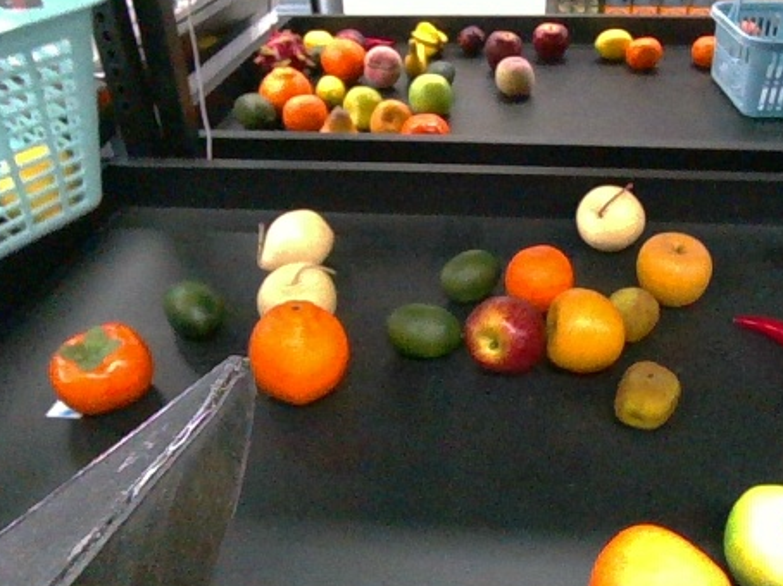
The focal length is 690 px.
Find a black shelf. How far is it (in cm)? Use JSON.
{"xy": [438, 552], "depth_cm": 54.4}
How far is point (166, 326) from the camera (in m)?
0.786
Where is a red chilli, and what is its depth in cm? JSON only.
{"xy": [775, 336], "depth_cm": 75.0}
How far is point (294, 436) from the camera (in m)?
0.645
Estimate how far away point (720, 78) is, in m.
1.466
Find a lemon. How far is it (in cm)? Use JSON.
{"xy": [645, 393], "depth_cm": 63.5}
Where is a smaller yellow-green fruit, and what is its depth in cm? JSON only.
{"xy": [632, 311], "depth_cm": 74.0}
